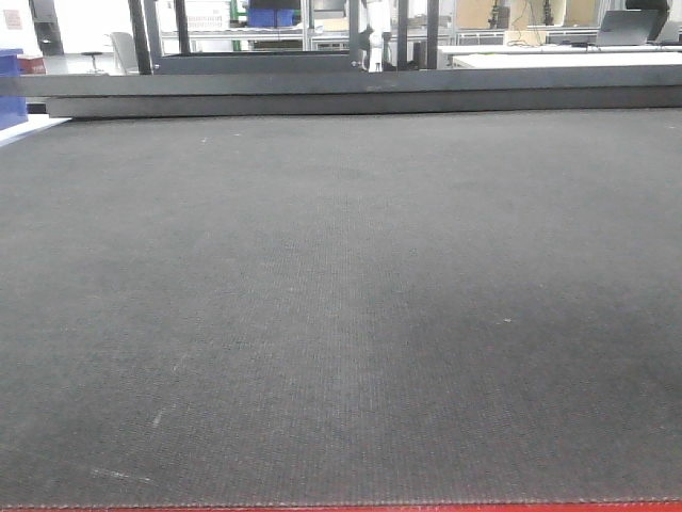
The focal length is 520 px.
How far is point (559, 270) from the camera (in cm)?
41.4
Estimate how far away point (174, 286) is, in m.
0.397
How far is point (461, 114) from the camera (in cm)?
101.5
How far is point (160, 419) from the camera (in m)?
0.269
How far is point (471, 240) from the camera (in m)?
0.477
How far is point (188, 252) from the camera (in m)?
0.456
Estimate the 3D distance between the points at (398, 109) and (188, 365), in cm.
83.2
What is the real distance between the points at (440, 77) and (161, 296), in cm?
79.5
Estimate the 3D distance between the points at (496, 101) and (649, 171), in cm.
42.6
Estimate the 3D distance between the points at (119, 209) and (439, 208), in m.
0.343
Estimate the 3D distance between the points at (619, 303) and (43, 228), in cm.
51.4
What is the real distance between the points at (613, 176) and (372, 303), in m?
0.425
